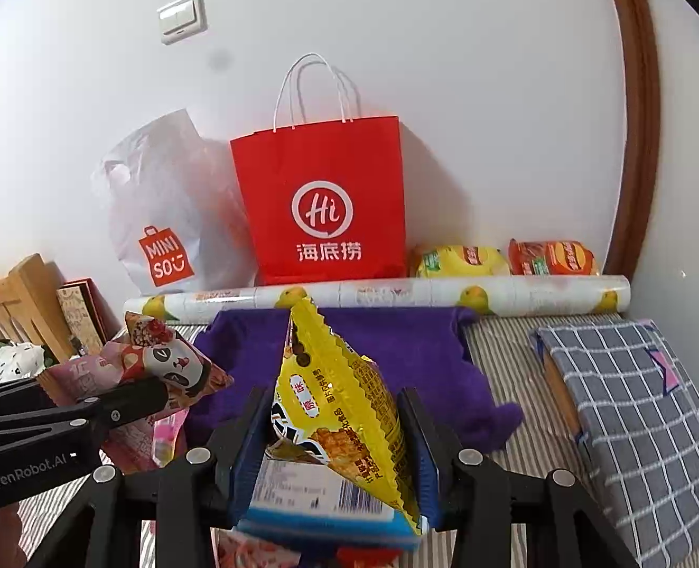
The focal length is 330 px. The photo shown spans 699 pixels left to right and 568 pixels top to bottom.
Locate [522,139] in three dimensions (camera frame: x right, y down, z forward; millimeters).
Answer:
(290, -248, 454)

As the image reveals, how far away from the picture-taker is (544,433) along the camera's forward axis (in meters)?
0.267

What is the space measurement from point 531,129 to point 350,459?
1.862ft

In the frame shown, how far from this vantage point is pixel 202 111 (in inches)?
18.11

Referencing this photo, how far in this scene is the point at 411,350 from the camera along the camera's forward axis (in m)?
0.391

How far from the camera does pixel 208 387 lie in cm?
17.2

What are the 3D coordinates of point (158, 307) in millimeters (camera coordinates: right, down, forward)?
(-312, 34, 468)

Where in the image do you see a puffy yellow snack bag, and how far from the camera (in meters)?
(334,406), 0.079 meters

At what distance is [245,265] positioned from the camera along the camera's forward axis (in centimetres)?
51.4

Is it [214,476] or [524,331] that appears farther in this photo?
[524,331]

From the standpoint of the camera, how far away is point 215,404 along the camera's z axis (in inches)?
13.25

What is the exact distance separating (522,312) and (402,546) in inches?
14.01

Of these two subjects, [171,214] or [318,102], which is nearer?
[171,214]

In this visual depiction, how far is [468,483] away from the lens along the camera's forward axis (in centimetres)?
6.1

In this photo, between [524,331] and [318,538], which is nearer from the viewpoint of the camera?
[318,538]

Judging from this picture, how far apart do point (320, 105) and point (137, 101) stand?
35.4 cm

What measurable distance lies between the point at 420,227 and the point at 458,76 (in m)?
0.273

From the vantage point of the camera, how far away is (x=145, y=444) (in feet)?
0.441
